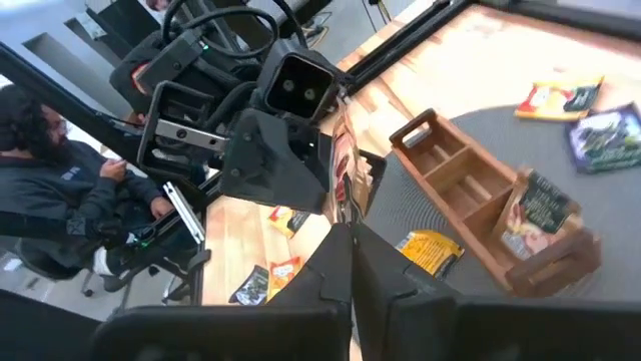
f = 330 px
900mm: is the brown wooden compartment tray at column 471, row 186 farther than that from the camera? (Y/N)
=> N
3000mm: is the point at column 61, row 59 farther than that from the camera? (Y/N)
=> Y
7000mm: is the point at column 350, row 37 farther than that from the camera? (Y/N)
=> N
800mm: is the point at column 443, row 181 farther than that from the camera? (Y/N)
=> N
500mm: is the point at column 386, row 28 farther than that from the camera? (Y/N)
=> Y
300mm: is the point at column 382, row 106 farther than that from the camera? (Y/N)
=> Y
